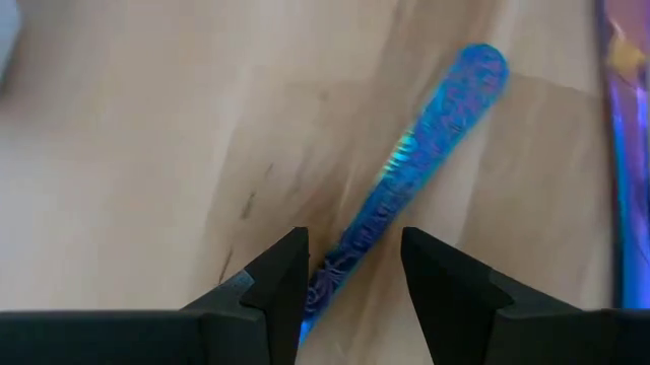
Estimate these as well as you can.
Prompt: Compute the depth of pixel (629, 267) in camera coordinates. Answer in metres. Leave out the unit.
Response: 0.111

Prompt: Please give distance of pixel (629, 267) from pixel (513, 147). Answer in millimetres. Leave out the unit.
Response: 56

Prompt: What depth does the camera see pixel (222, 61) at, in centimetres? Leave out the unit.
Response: 12.1

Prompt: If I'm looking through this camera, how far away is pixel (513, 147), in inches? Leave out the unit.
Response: 4.6

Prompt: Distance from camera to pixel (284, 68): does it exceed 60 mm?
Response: yes

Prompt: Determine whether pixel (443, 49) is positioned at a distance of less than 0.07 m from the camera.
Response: no

